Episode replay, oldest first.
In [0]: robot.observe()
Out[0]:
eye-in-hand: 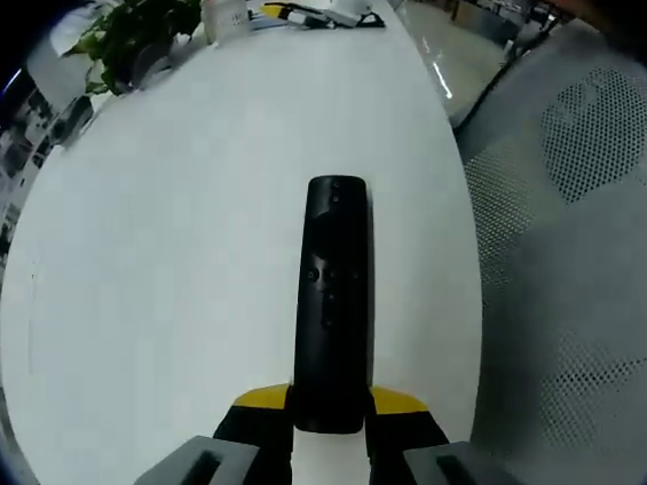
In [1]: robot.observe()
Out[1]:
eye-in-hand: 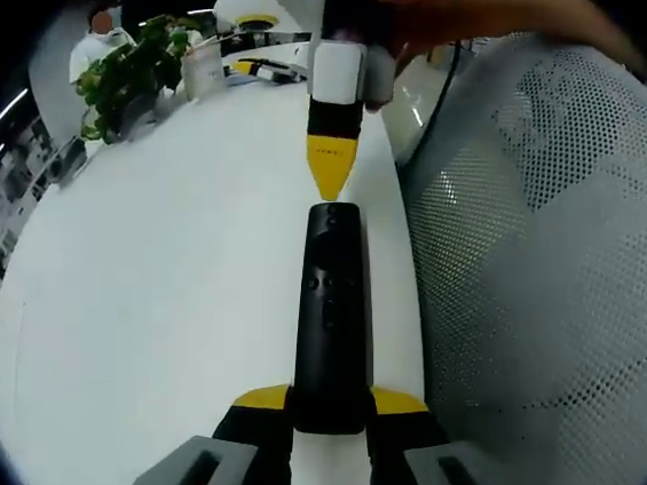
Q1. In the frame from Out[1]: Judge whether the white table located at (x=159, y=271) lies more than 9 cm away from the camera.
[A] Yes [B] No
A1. [A] Yes

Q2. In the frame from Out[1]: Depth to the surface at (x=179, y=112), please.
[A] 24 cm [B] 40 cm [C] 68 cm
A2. [B] 40 cm

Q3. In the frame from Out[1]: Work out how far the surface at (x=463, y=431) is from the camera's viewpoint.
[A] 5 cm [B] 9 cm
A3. [B] 9 cm

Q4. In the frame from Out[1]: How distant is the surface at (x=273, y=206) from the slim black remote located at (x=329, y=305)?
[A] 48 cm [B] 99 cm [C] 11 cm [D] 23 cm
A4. [C] 11 cm

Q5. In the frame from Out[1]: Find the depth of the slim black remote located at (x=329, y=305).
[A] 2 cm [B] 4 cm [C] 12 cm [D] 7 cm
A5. [C] 12 cm

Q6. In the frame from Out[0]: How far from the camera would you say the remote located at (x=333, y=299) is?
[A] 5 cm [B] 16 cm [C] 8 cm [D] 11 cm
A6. [D] 11 cm

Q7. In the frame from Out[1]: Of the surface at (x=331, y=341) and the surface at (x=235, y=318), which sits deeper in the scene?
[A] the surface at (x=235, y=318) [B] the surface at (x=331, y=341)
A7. [A] the surface at (x=235, y=318)

